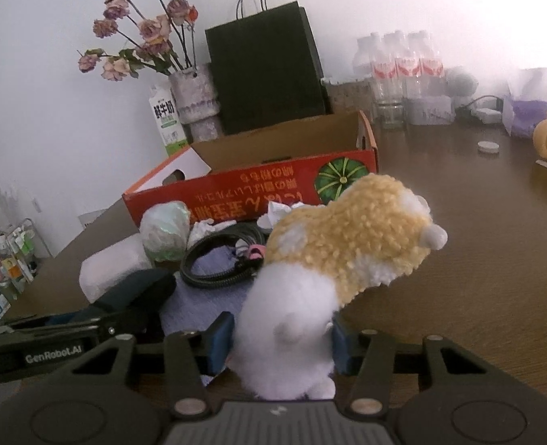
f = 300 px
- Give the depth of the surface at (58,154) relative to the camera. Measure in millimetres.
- It's 1118 mm away.
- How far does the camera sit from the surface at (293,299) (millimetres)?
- About 123 mm from the camera.
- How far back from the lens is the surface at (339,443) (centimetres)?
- 4.1 cm or so.
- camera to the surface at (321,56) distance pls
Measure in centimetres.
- Somewhere near 69.4 cm.
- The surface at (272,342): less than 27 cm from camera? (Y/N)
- Y
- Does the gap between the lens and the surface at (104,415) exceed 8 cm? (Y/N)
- N
